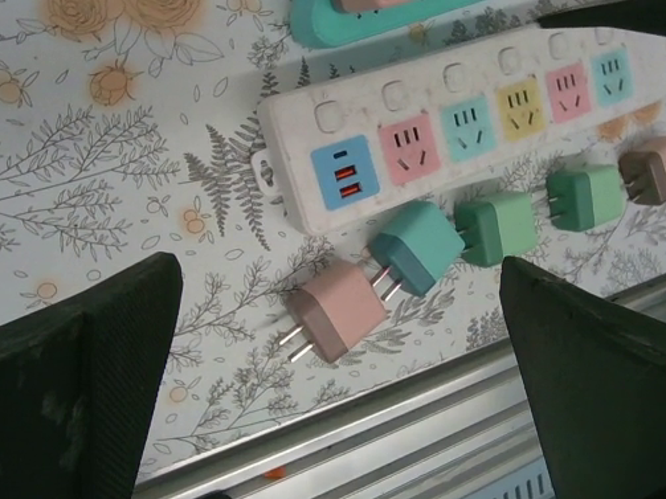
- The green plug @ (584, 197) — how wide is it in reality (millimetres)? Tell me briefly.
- The true width of the green plug @ (584, 197) is 53mm.
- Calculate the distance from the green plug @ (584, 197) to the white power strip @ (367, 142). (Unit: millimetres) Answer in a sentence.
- Measured in 3D, the distance from the green plug @ (584, 197) to the white power strip @ (367, 142) is 174mm.
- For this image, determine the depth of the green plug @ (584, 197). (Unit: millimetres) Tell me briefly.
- The depth at the green plug @ (584, 197) is 358mm.
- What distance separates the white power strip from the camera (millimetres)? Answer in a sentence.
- From the look of it, the white power strip is 286mm from the camera.
